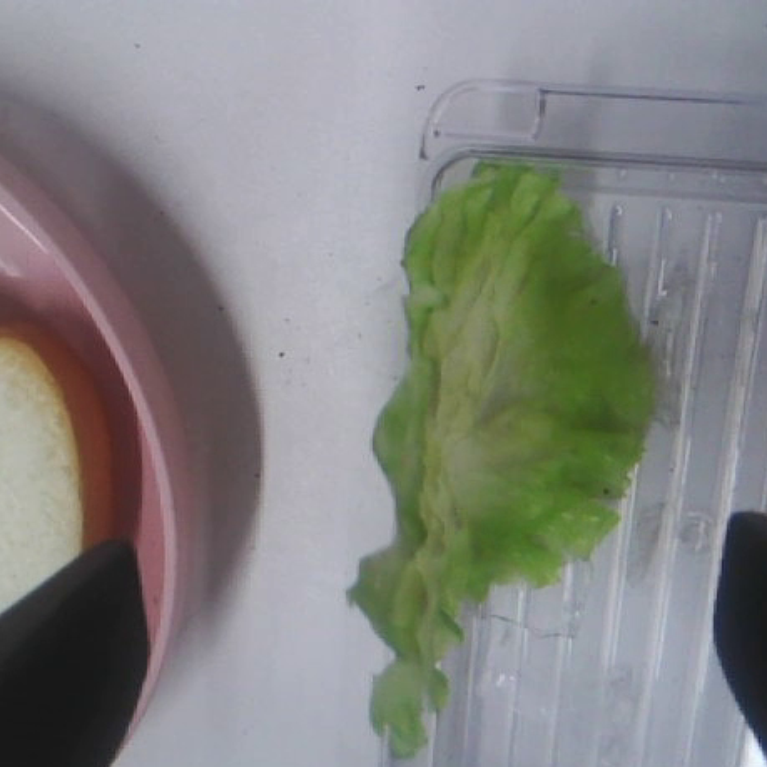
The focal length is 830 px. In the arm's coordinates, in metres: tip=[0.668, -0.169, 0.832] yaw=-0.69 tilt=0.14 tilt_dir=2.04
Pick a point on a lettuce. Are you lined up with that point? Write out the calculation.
Lettuce: pixel (508, 438)
Where the gripper would land: (419, 567)
Gap right in the image ≈ 0.014 m
Gap up in the image ≈ -0.007 m, ignoring height (the point only appears above the landing spot because of the viewpoint)
Image right, in the arm's axes = (cos(yaw), sin(yaw)) = (cos(-0.69), sin(-0.69)) = (0.771, -0.637)
Image up, in the arm's axes = (-sin(yaw), cos(yaw)) = (0.637, 0.771)
Move = gap right · image right + gap up · image up = 0.014 · (0.771, -0.637) + (-0.007) · (0.637, 0.771) = (0.006, -0.014) m
Goal = tip + move = (0.668, -0.169) + (0.006, -0.014) = (0.674, -0.183) m
Distance to move = √(0.006² + (-0.014)²) = 0.015 m
Lined up (within 0.02 m)? 0.015 < 0.02, so yes
